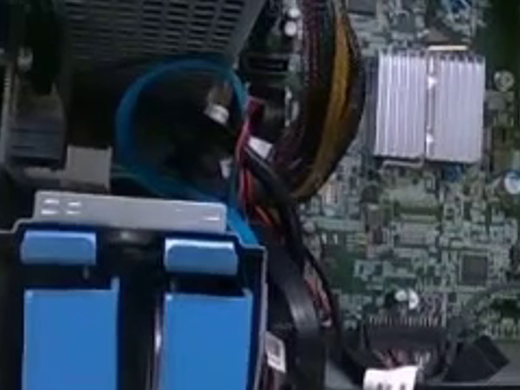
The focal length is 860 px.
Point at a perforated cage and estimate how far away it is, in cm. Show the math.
Position in the image: (122, 18)
Edges: (58, 14), (248, 31)
Span in the image = √((248 - 58)² + (31 - 14)²) = 191 px
Real span ≈ 5.0 cm
Depth = focal length × real span / span in the image = 860 × 5.0 / 191 = 22.5 cm
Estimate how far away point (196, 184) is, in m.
0.262
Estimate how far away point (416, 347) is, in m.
0.335
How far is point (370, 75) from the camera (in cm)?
34.3
